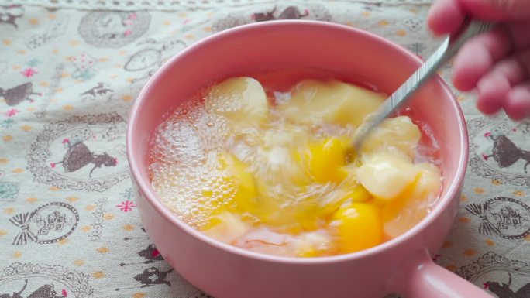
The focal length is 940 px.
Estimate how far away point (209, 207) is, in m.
0.422
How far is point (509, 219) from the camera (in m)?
0.462
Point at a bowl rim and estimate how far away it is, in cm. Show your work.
Pixel: (283, 259)
Opposite edges: (125, 141), (465, 164)
Span in the image = sqrt((465 - 125)^2 + (164 - 141)^2) = 341 px
Physical span ≈ 14.5 cm
Distance = focal length * physical span / span in the image = 940 * 14.5 / 341 = 40.0 cm
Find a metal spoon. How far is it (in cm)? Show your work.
Pixel: (419, 78)
Opposite edges: (352, 142), (483, 21)
Span in the image = sqrt((483 - 352)^2 + (142 - 21)^2) = 178 px
Physical span ≈ 8.4 cm
Distance = focal length * physical span / span in the image = 940 * 8.4 / 178 = 44.4 cm
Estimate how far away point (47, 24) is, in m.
0.580
